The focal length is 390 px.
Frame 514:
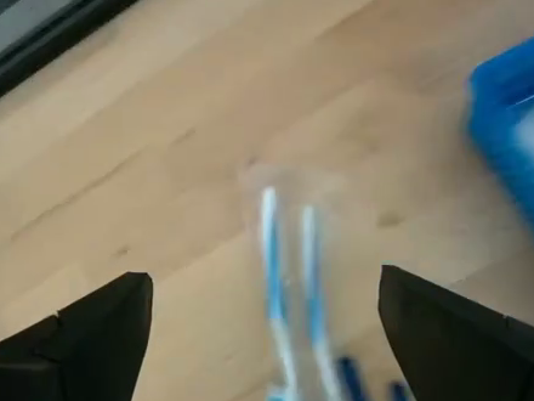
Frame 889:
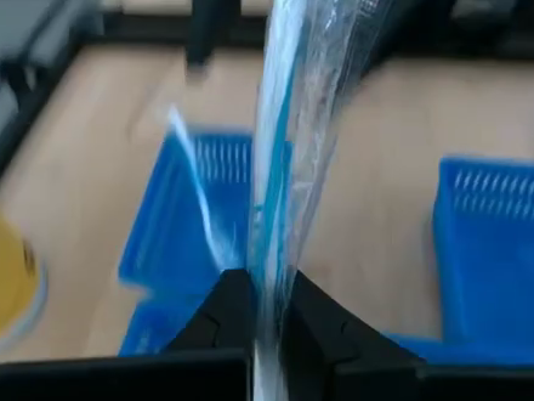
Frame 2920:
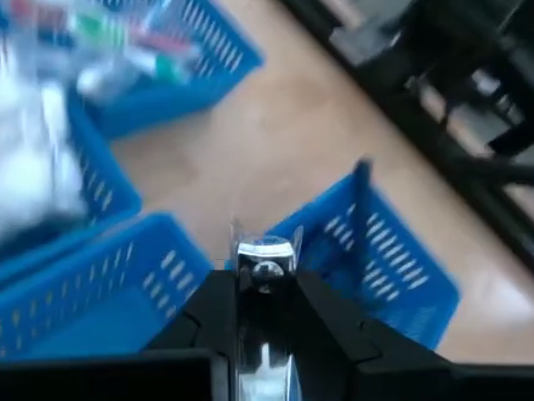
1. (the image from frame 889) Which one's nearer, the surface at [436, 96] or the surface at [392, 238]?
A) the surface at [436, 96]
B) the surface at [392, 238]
B
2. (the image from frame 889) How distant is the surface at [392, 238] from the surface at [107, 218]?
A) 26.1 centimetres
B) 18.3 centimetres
A
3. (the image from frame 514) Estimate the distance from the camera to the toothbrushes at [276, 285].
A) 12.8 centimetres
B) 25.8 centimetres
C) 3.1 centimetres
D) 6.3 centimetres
B
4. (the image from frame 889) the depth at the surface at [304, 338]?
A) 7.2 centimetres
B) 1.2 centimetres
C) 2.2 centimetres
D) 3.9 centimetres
A
